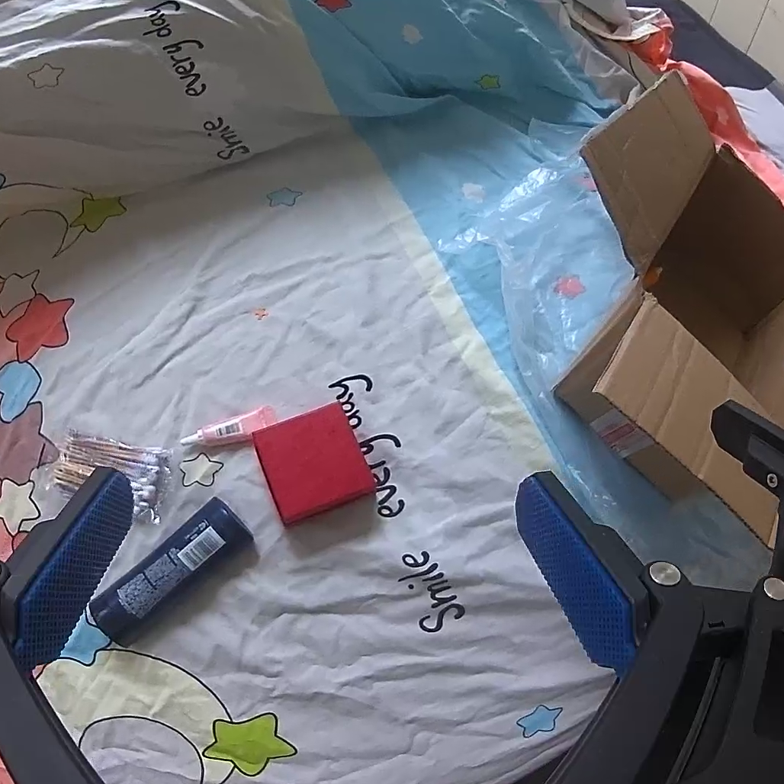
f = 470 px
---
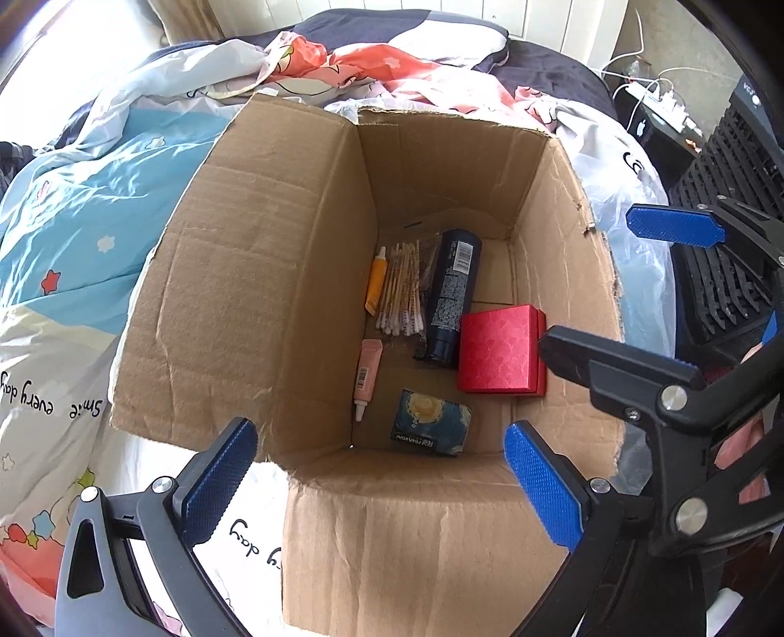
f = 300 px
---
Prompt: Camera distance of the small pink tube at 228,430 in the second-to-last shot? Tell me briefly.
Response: Roughly 35.0 cm.

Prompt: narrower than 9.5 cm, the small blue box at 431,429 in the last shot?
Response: yes

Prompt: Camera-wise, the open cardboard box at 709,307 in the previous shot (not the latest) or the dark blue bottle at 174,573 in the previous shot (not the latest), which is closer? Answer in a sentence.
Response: The dark blue bottle is in front.

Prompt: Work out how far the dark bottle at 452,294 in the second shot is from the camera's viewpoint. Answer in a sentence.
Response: The depth is 26.8 cm.

